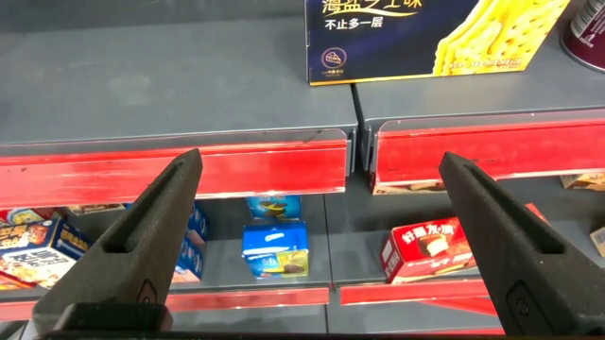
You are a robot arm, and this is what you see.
Query: The dark blue cardboard box at column 430, row 38 to the point at column 510, row 44, how far? Measure in m. Digits only.
Result: 0.057
Query: Camera-to-dark blue cardboard box at column 430, row 38 range? Measure in m. Digits only.
Result: 0.198
Query: Work out whether the point at column 235, row 292 or the point at column 249, row 261 is the more distant one.
Result: point at column 235, row 292
